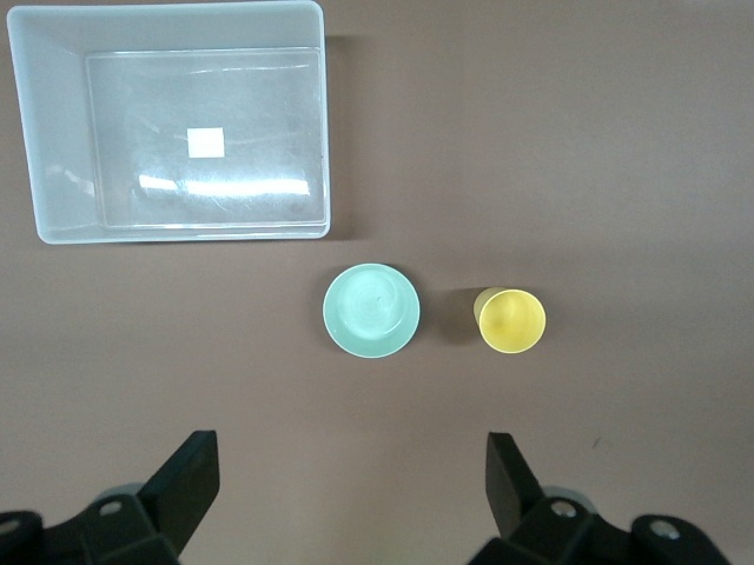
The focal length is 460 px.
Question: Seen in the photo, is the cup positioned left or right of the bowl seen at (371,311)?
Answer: right

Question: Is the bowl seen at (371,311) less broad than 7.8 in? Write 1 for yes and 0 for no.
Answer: 1

